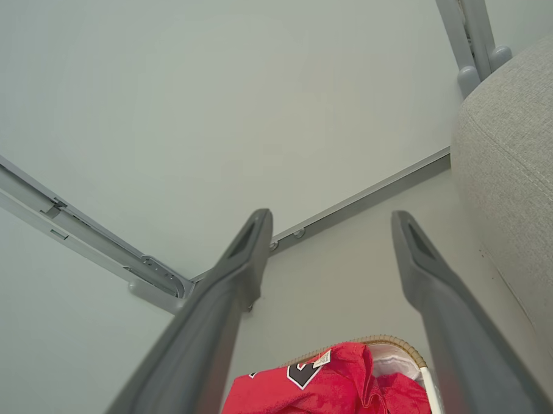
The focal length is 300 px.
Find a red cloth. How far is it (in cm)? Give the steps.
Location: (333, 388)
Edges: (237, 378), (408, 378)
Apparent span = 408 - 237 = 171 px
Physical span ≈ 25.5 cm
Depth = focal length · physical span / apparent span = 300 · 25.5 / 171 = 44.7 cm
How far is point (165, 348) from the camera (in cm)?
6.3
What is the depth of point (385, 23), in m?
0.56
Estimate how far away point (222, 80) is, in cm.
61.2
